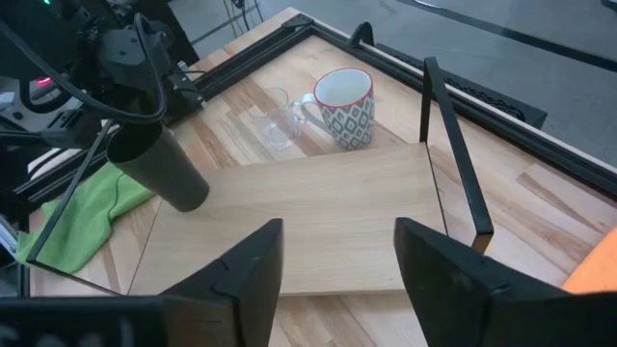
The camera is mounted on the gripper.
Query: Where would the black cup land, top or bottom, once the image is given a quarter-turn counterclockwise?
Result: bottom
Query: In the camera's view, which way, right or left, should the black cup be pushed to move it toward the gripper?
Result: right
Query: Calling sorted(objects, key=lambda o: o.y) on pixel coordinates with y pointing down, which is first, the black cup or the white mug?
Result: the white mug
